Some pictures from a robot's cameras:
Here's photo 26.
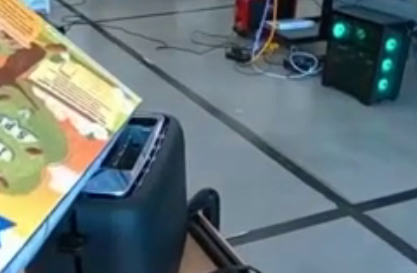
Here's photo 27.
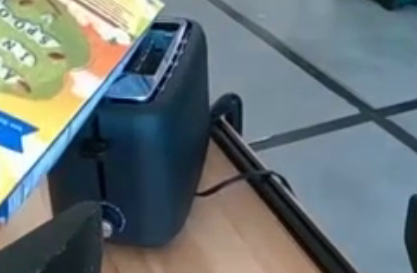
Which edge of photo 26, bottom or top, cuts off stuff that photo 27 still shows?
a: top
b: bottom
b

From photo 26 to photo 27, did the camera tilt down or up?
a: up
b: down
b

